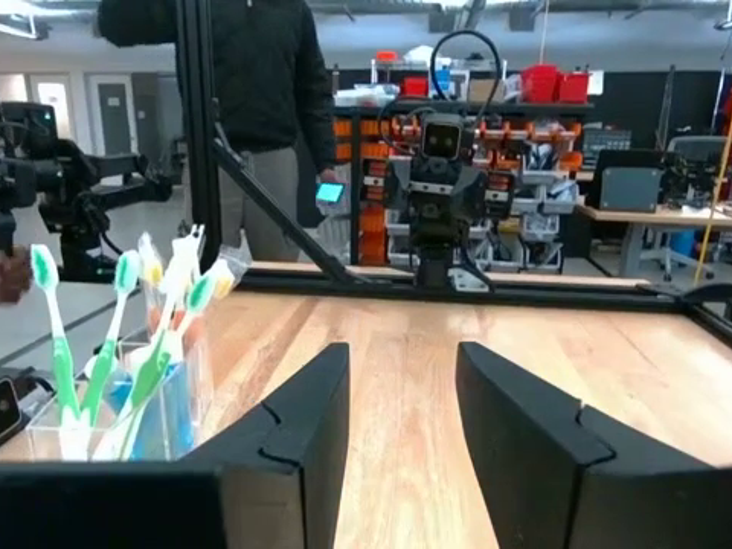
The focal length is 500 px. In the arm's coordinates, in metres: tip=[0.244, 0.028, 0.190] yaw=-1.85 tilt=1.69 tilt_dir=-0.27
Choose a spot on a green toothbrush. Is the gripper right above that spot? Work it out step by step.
Green toothbrush: pixel (41, 260)
Spot straight below the gripper: below the picture
Offset right in the picture ≈ -0.228 m
Offset up in the picture ≈ 0.228 m
Picture right, in the arm's axes = (cos(yaw), sin(yaw)) = (cos(-1.85), sin(-1.85)) = (-0.276, -0.961)
Picture up, in the arm's axes = (-sin(yaw), cos(yaw)) = (0.961, -0.276)
Move = offset right * picture right + offset up * picture up = -0.228 * (-0.276, -0.961) + 0.228 * (0.961, -0.276) = (0.282, 0.156) m
New position = tip + move = (0.244, 0.028) + (0.282, 0.156) = (0.526, 0.184) m
Distance to move = sqrt(0.282^2 + 0.156^2) = 0.322 m
Lined up (within 0.02 m)? 0.322 >= 0.02, so no
